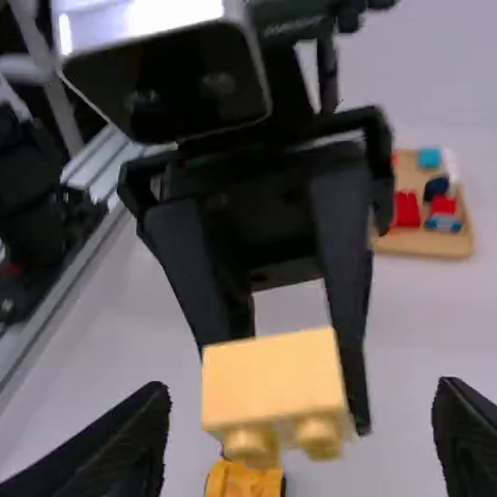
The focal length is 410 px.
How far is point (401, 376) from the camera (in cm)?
40.2
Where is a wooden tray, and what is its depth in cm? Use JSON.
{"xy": [402, 240], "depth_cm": 54.9}
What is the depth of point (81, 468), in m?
0.059
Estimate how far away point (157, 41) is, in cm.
7.7
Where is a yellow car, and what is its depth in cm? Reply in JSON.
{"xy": [230, 478], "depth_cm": 30.7}
